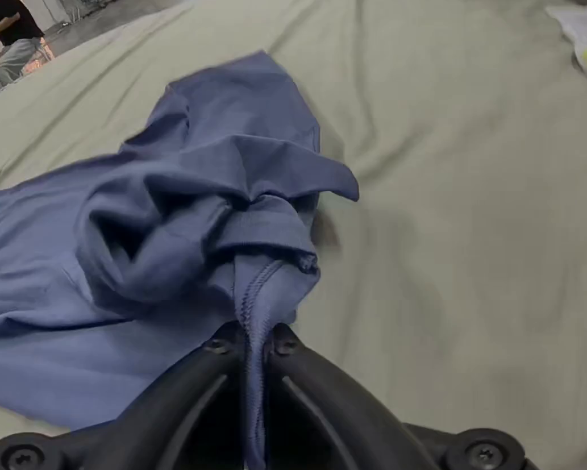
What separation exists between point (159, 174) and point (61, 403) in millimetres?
155

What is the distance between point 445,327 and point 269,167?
5.38 inches

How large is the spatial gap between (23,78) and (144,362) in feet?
4.421

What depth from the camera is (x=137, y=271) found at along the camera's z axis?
14.0cm

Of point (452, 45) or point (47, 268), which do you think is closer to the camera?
point (47, 268)

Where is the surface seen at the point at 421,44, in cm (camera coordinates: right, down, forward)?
(17.0, -23.3, 34.3)

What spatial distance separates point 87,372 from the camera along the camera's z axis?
15.8 cm

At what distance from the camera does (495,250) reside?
18.4 centimetres

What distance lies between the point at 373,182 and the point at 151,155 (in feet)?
0.663

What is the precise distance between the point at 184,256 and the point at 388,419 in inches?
4.33

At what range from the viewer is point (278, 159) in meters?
0.186

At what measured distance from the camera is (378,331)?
17.3 centimetres

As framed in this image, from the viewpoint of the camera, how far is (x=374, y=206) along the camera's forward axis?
0.221 m

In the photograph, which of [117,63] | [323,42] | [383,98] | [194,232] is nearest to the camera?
[194,232]

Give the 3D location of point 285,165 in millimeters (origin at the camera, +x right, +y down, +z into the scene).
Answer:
(-4, -41, 187)

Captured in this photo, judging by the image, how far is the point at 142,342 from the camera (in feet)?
0.557

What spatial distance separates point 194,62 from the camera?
433 millimetres

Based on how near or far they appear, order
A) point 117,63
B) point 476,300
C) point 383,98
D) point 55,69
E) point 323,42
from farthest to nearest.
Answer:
point 55,69
point 117,63
point 323,42
point 383,98
point 476,300

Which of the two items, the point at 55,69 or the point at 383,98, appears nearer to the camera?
the point at 383,98

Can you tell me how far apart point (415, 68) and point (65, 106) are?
1.944 feet

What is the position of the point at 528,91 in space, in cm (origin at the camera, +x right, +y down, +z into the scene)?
(25.1, -13.6, 26.0)

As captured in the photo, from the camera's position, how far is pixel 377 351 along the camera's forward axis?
0.167 m
